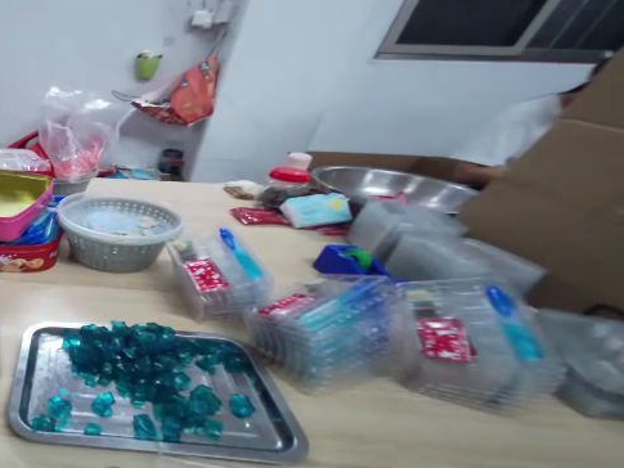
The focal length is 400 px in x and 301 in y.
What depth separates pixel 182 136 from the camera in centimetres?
219.0

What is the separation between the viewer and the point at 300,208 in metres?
1.122

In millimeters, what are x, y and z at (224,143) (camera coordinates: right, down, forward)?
(-307, -539, 1977)

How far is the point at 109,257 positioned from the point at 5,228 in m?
0.195

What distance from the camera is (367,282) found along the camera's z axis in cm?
66.0

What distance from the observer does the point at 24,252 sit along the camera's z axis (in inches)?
23.01

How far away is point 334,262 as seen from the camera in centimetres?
92.1

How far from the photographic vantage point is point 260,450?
481 millimetres

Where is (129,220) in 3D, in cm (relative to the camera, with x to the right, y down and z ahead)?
(-29.0, -3.3, 76.1)

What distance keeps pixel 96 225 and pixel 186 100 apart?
4.350 feet

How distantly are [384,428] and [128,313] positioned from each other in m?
0.328

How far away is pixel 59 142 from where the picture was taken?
2.596 feet

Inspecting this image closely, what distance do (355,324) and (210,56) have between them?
163.9 centimetres

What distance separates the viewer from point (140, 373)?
49.5 centimetres

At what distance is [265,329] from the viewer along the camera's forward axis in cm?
60.2

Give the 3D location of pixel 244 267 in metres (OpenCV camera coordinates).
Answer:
(-0.074, 0.064, 0.646)
